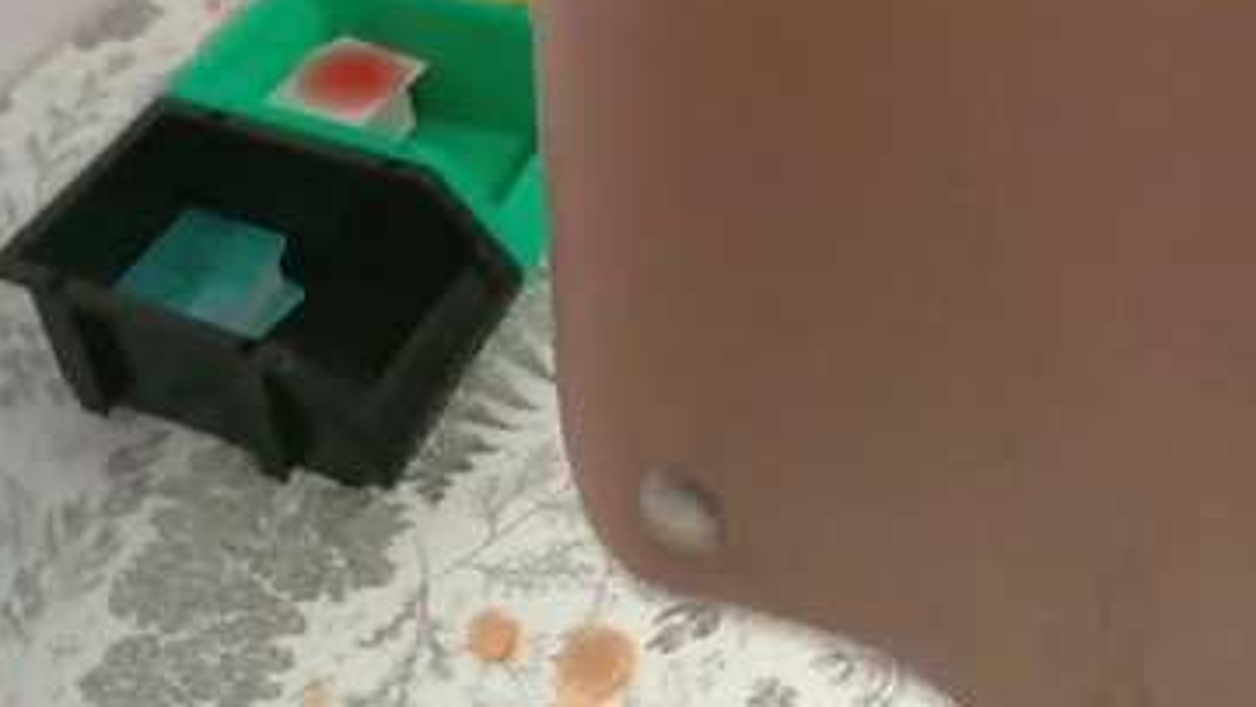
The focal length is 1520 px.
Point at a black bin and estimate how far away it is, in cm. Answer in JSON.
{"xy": [320, 397], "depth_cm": 57.1}
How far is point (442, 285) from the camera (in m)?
0.664
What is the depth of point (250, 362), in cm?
56.1
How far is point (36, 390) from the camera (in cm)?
65.5
